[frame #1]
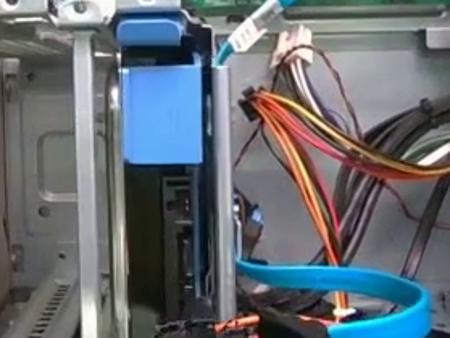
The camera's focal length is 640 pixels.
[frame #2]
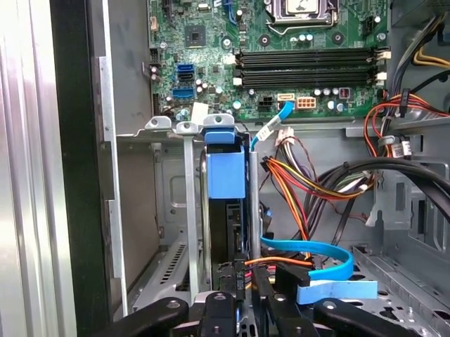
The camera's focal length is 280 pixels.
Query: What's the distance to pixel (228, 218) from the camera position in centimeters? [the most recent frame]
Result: Approx. 16.7 cm
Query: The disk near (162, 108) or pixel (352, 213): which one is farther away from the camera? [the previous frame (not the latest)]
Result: Pixel (352, 213)
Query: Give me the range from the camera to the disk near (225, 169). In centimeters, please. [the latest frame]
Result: Approx. 16.0 cm
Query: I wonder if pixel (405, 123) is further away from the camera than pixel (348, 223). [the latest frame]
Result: No
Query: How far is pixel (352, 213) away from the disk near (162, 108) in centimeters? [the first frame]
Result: Approx. 13.1 cm
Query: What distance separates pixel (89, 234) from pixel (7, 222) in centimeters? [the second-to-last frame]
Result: Approx. 15.9 cm
